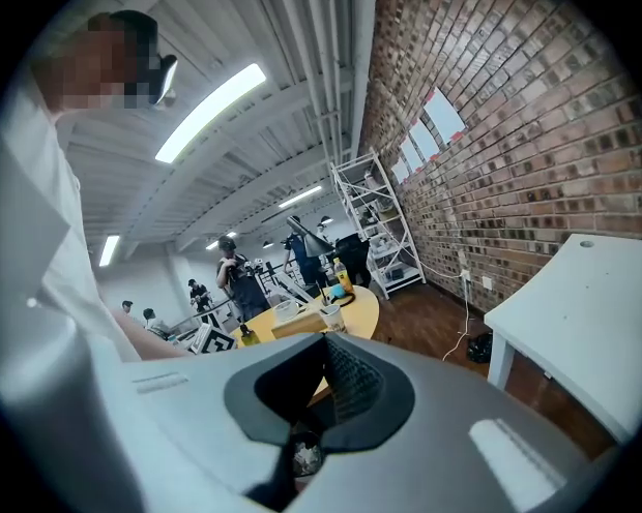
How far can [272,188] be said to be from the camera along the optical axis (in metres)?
3.39

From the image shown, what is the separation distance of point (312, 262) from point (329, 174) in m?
2.81

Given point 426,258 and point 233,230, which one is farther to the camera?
point 233,230

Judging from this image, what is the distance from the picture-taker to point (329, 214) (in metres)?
4.48

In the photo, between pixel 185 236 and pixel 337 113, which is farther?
pixel 185 236

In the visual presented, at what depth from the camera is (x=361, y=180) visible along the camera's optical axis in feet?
7.96

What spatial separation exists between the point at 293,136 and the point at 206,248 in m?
4.18

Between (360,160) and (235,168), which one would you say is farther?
(235,168)

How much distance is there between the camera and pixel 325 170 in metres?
3.80

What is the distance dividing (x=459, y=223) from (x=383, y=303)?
4.720 feet

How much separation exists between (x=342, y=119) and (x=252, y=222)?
353.9cm

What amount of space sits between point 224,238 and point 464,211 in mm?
2214

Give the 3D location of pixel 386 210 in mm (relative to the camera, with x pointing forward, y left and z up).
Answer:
(1875, -843, 593)

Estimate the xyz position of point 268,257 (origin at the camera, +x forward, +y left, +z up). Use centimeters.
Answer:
(467.3, 160.5, -1.6)

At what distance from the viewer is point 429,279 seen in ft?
6.07

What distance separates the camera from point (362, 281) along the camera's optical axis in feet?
6.44

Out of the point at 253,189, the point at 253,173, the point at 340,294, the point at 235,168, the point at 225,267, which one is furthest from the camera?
the point at 253,189

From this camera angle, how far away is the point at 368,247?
6.190ft

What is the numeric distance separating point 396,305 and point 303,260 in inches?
60.49

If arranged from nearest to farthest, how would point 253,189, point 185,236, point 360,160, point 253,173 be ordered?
point 360,160
point 253,173
point 253,189
point 185,236

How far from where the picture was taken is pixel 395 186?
179.4 cm

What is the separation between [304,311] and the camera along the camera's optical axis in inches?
25.62

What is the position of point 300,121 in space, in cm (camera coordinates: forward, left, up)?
(208.1, 33.9, 220.9)
